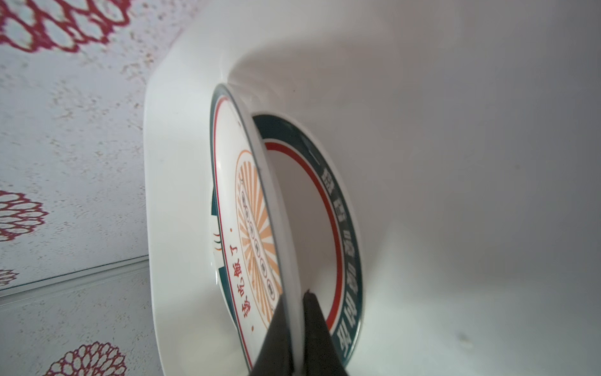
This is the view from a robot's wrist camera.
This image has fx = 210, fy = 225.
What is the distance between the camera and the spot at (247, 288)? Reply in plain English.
18.4 cm, roughly.
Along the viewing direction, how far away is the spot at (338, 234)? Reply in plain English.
It's 10.4 cm away.
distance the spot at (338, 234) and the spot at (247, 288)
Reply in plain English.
Estimated: 11.8 cm.
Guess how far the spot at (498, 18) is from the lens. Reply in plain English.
Around 6.8 cm.
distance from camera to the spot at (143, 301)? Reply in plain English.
It's 66.1 cm away.
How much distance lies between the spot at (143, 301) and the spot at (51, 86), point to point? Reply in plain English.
I get 67.2 cm.
